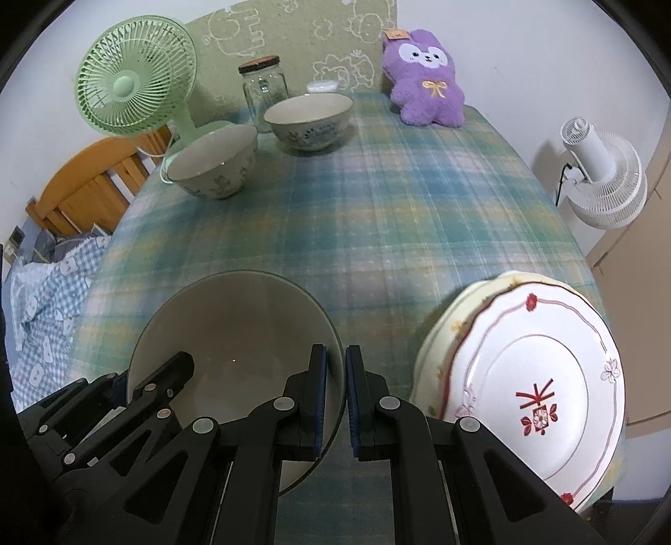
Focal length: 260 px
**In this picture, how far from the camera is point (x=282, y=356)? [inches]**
about 6.1 inches

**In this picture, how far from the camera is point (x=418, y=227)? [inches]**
about 9.8 inches

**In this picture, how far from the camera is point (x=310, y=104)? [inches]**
about 12.8 inches

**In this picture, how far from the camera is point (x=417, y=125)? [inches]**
about 14.3 inches

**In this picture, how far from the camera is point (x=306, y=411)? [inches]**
about 2.9 inches

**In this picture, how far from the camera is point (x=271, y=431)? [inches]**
about 2.6 inches

